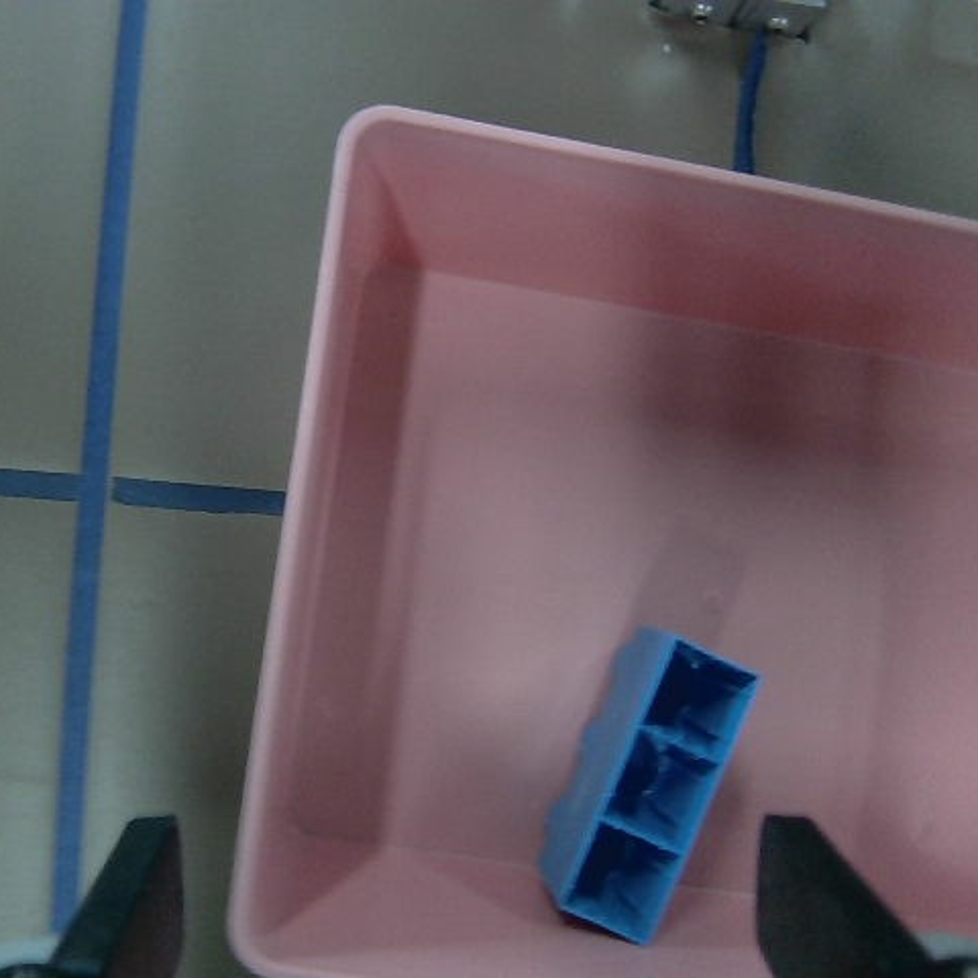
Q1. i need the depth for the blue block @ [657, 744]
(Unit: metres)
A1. About 0.318 metres.

